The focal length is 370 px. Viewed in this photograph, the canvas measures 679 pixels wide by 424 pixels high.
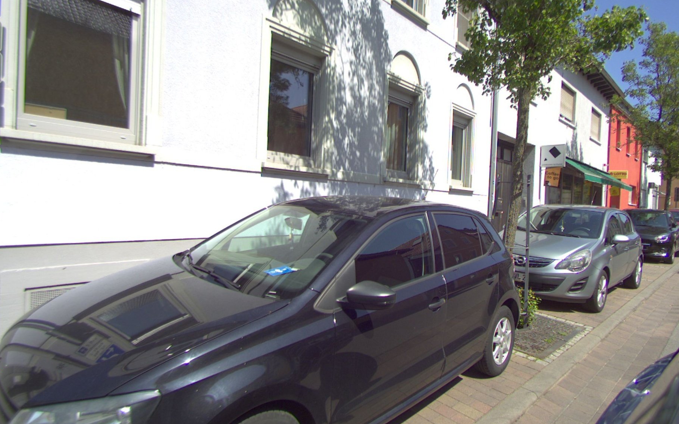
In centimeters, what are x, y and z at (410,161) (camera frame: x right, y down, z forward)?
(146, -100, 758)

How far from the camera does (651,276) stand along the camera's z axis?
8.12 metres

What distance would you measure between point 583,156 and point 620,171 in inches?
192

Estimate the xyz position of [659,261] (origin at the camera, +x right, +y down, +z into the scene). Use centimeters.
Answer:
(898, 134, 1044)

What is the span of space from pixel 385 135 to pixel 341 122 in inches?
65.2

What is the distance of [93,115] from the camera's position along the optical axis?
3.70 m

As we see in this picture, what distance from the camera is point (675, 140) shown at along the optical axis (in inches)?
536

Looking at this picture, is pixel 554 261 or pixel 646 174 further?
pixel 646 174

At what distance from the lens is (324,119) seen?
223 inches

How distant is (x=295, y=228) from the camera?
2513 mm

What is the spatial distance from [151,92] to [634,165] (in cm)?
2765

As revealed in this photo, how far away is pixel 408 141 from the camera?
24.8 ft

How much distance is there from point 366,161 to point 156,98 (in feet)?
11.2

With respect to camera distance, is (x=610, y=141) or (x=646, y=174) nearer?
(x=610, y=141)

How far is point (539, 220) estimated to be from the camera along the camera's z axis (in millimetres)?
7240

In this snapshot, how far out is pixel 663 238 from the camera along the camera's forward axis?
10349mm

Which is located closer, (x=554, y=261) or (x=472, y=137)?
(x=554, y=261)

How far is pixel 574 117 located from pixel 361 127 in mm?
13046

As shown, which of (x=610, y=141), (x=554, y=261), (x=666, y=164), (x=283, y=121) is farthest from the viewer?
(x=610, y=141)

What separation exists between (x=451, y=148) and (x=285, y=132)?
455 centimetres

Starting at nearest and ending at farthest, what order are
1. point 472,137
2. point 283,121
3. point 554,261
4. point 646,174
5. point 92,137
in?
point 92,137 < point 554,261 < point 283,121 < point 472,137 < point 646,174

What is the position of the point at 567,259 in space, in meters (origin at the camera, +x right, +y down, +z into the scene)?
(3.13, 0.63, 5.11)

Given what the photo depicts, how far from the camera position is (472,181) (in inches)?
363
